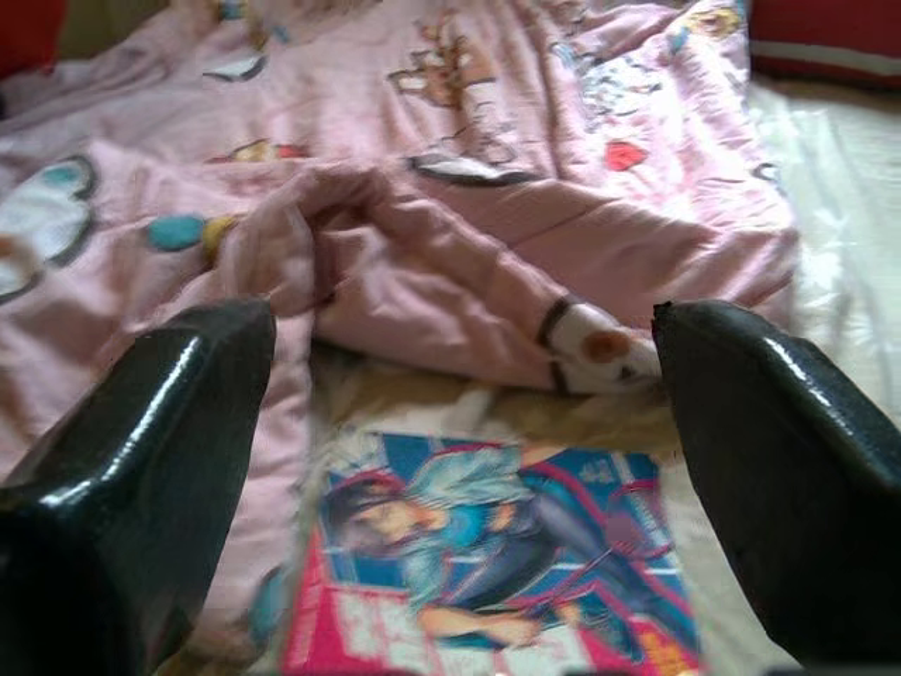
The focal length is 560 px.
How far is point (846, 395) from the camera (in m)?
0.064
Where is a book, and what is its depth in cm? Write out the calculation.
Position in the image: (465, 556)
Edges: (306, 554), (675, 554)
Apparent size = 675 - 306 = 369 px
Real size ≈ 20.2 cm
Distance = focal length * real size / apparent size = 560 * 20.2 / 369 = 30.7 cm
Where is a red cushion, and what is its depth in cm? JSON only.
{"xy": [846, 41], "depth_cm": 80.7}
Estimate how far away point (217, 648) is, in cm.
26.3
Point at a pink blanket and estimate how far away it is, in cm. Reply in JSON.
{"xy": [468, 189], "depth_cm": 42.4}
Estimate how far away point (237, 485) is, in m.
0.088
